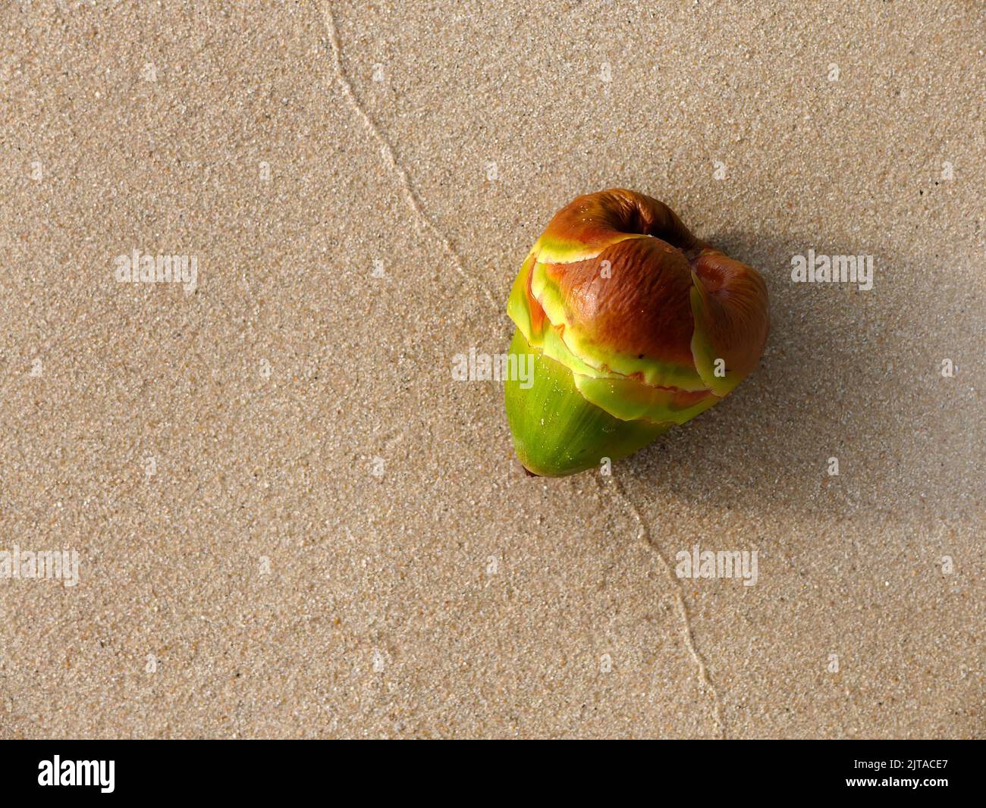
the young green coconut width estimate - 5.0 centimetres
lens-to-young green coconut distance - 18.1 centimetres
